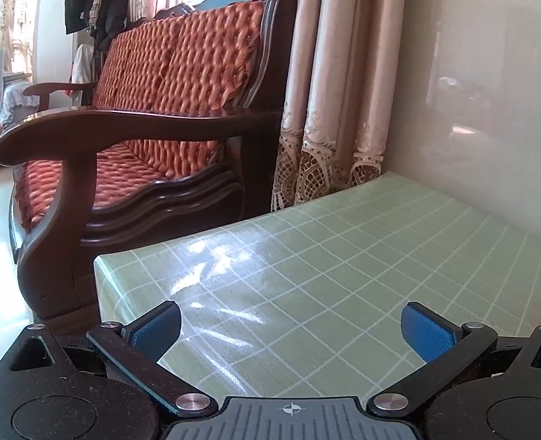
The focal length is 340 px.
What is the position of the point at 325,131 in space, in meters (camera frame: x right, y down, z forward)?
(0.098, -0.159, 0.585)

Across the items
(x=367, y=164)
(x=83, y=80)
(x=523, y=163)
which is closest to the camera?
(x=523, y=163)

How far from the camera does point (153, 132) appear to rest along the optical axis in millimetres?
522

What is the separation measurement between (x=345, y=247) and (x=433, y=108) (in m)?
0.384

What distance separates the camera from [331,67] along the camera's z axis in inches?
21.18

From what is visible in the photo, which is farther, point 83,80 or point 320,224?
point 83,80

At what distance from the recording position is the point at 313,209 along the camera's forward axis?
41.5 centimetres

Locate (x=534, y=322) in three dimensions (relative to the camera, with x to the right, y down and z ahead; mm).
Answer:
(255, 101, 242)

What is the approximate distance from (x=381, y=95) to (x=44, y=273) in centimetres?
67.9

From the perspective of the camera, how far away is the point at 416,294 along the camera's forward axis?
281 millimetres

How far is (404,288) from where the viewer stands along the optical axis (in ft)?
0.944

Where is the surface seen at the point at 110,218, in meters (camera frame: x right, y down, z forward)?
(-0.296, -0.004, 0.573)

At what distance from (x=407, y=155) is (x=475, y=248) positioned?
0.298 metres

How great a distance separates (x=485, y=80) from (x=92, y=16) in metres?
1.934

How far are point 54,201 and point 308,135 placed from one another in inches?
18.40

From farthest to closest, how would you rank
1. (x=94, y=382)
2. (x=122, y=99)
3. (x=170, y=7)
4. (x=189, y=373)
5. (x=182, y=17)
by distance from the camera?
(x=122, y=99), (x=170, y=7), (x=182, y=17), (x=189, y=373), (x=94, y=382)

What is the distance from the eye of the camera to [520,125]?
0.428 meters

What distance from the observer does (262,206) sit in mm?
759

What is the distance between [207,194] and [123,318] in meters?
0.488

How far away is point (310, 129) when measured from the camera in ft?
1.934

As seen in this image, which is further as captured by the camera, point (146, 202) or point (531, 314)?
point (146, 202)

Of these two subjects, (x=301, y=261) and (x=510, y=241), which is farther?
(x=510, y=241)

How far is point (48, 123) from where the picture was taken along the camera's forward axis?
15.71 inches
